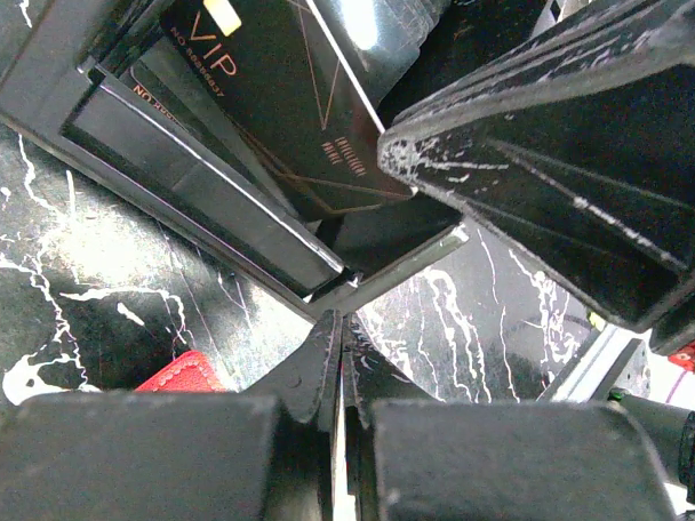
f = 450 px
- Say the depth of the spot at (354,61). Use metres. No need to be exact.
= 0.19
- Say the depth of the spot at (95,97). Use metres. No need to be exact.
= 0.10
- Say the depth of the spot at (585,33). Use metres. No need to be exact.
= 0.08
